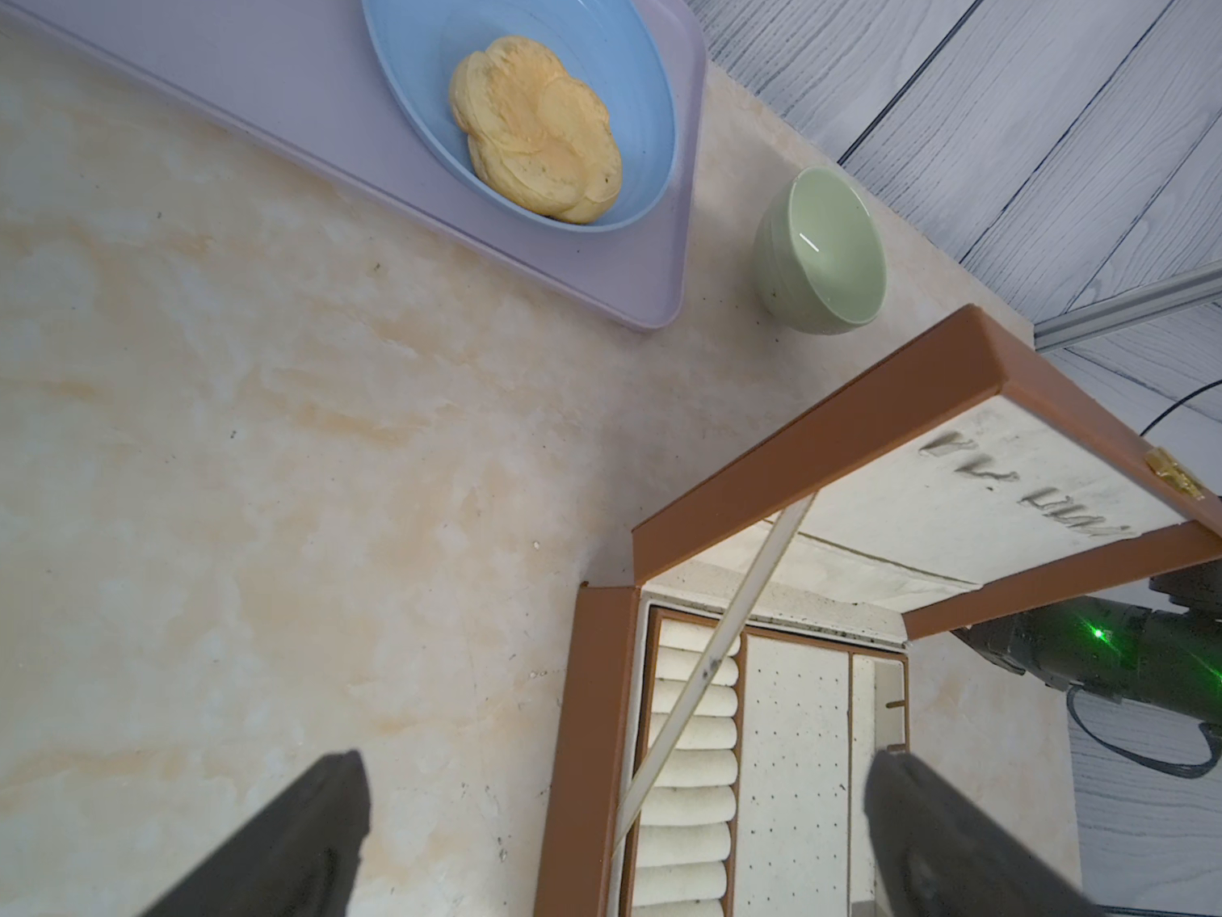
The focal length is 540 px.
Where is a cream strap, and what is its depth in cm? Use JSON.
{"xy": [789, 521], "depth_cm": 19.1}
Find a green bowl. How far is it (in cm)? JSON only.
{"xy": [837, 255], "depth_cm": 43.1}
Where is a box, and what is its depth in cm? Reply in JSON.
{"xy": [978, 498], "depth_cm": 21.8}
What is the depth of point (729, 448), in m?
0.388
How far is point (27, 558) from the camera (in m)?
0.190
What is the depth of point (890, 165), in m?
0.530
